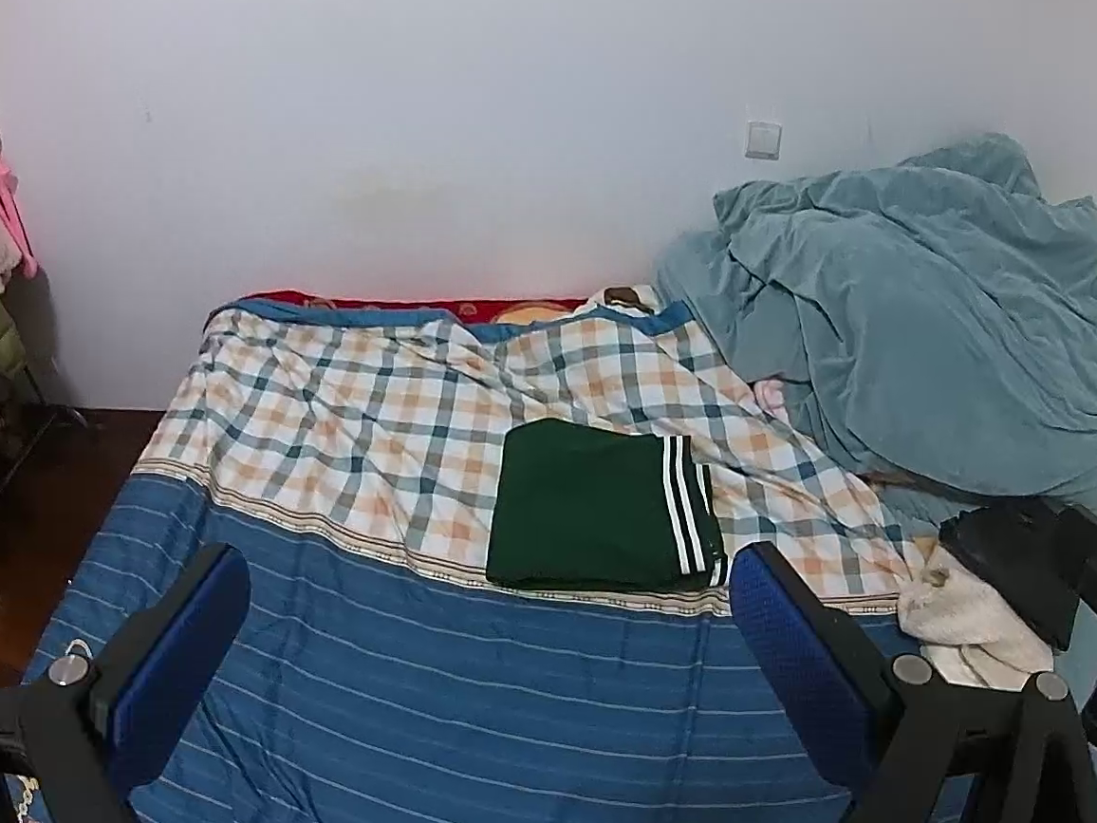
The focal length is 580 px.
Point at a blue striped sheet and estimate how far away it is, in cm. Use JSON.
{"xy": [483, 754], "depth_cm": 57.0}
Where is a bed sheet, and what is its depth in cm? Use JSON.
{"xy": [340, 413], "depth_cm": 104.1}
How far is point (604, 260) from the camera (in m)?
1.266
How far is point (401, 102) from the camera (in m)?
1.089
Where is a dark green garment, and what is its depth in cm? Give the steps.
Position in the image: (590, 508)
Edges: (493, 504), (710, 509)
Size in the image = √((710 - 493)² + (509 - 504)²) = 217 px
True size ≈ 32.1 cm
Depth = focal length × true size / size in the image = 580 × 32.1 / 217 = 85.8 cm
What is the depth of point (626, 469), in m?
0.858
